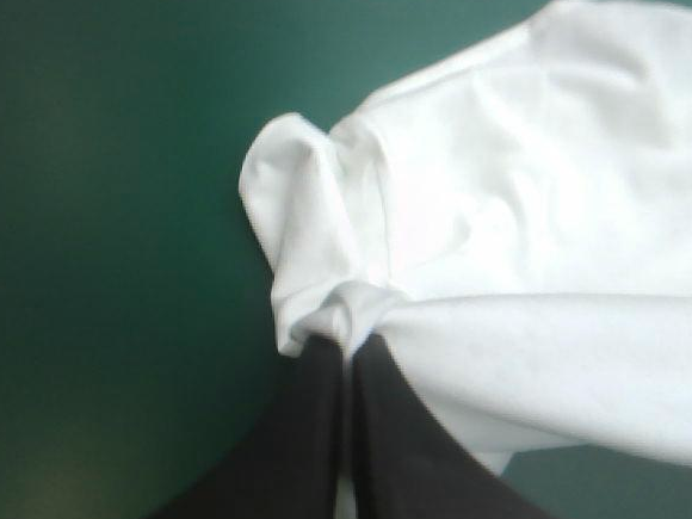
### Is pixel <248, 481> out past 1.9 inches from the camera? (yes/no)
Yes.

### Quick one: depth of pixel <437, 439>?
Pixel <437, 439> lies at roughly 3.2 inches from the camera.

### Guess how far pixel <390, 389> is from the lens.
In this image, the depth of pixel <390, 389> is roughly 3.7 inches.

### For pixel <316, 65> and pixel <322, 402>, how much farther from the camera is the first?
With pixel <322, 402> set to zero depth, pixel <316, 65> sits at 7.7 inches.

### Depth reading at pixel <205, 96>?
The distance between the camera and pixel <205, 96> comes out to 11.1 inches.

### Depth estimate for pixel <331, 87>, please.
The camera depth at pixel <331, 87> is 11.2 inches.

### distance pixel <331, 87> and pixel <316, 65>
Measured point to point, pixel <331, 87> and pixel <316, 65> are 0.6 inches apart.

